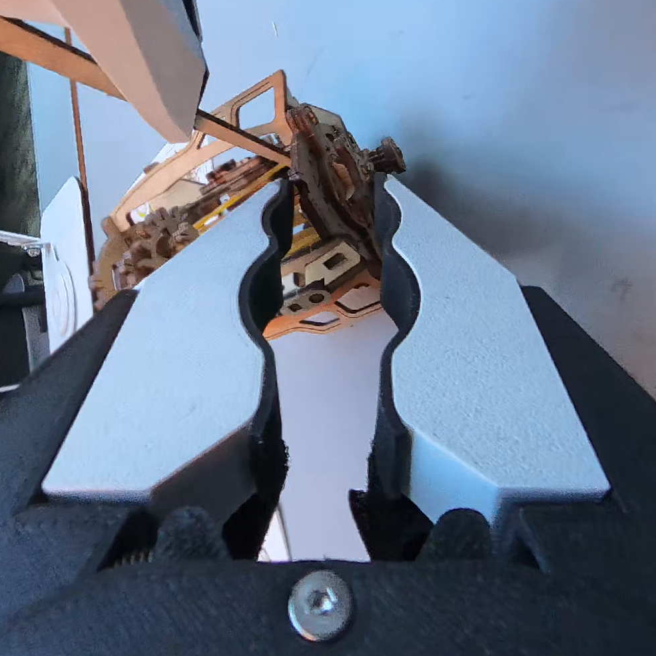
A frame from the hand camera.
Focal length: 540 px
Q: At what distance from the camera does the white table located at (633, 76) appear? I need it in m. Just the number.
A: 0.123
Q: Which one is more distant from the lens: the spot at (292, 548) or the wooden model located at (331, 215)?
A: spot at (292, 548)
Q: Which lies at the greater depth: the spot at (348, 120) or the spot at (430, 463)?
A: spot at (348, 120)
Q: Does the spot at (9, 322) appear deeper in the image than the spot at (77, 183)? (yes/no)
A: yes
Q: What's the camera's distance to the spot at (170, 387)? I need it in m. Just the number.
A: 0.080
